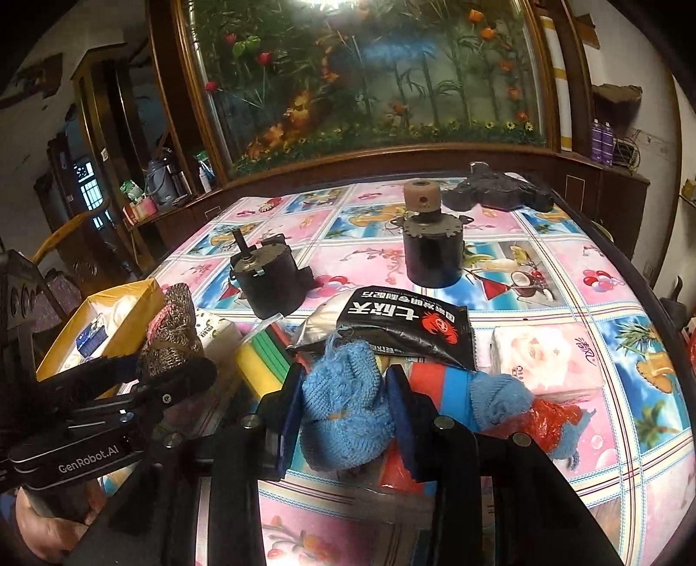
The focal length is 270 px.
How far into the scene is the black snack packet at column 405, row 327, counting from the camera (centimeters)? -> Roughly 16.0 centimeters
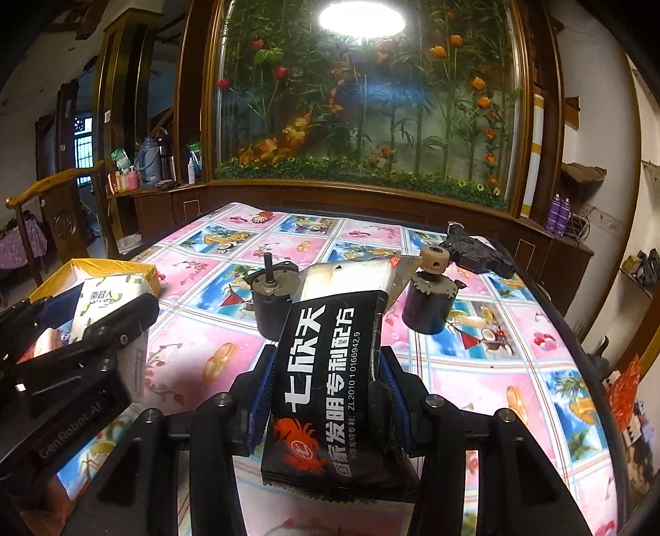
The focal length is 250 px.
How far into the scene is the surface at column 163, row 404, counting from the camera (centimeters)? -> Roughly 17.4 centimeters
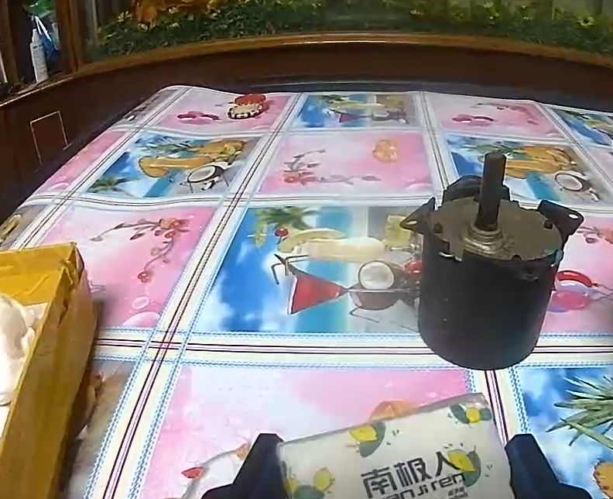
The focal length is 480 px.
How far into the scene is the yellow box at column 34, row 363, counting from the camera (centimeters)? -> Roughly 16.0 centimeters
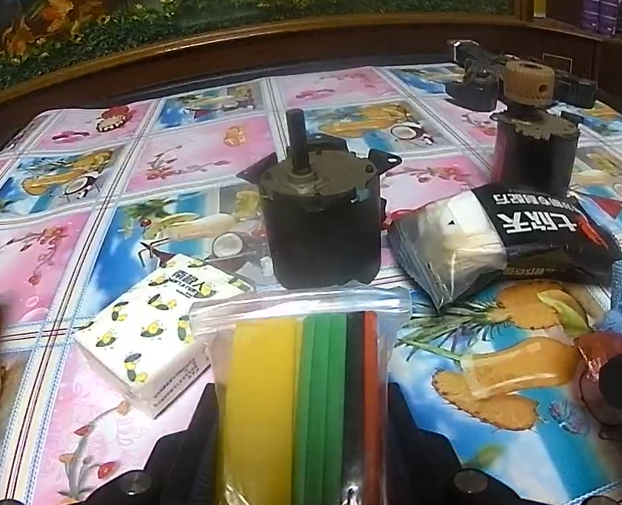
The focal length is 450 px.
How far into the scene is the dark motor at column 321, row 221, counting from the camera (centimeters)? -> Roughly 20.0 centimeters
